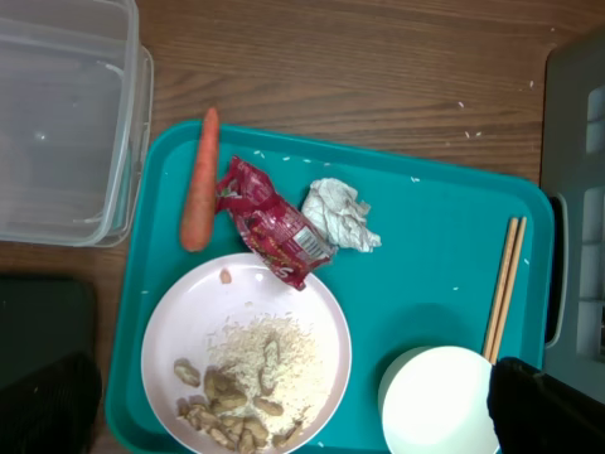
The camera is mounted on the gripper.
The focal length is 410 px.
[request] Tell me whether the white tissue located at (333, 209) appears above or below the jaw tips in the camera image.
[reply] above
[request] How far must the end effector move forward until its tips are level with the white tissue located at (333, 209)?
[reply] 26.3 cm
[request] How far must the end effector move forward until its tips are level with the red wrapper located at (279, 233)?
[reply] 26.3 cm
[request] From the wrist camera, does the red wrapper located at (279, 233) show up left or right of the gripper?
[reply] left
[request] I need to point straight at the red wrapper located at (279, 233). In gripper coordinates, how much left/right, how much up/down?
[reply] left by 1.5 cm and down by 9.7 cm
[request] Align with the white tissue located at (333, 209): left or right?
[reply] right
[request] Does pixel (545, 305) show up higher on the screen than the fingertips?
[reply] yes
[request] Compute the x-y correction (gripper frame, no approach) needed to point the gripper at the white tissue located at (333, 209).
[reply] right by 3.4 cm and down by 7.4 cm
